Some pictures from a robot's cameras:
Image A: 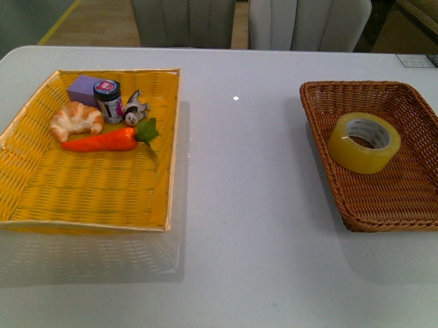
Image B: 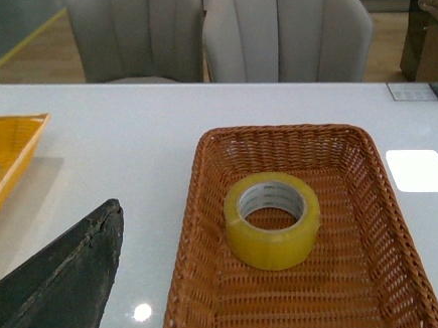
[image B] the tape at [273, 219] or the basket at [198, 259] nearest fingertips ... the basket
